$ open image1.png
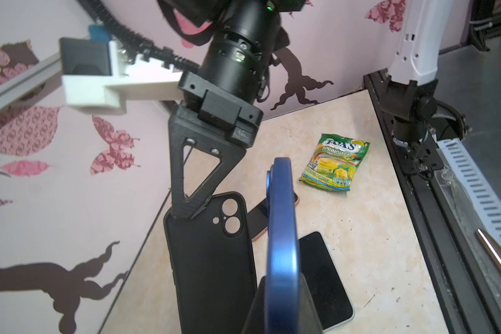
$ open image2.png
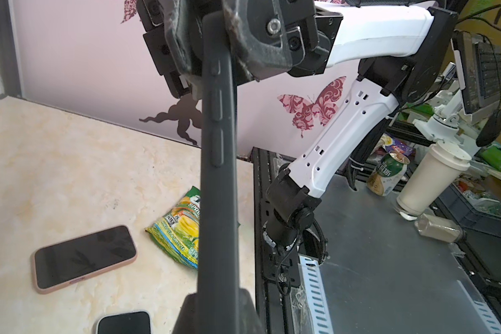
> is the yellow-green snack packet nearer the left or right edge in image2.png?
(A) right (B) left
B
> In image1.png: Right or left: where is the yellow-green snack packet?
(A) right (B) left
A
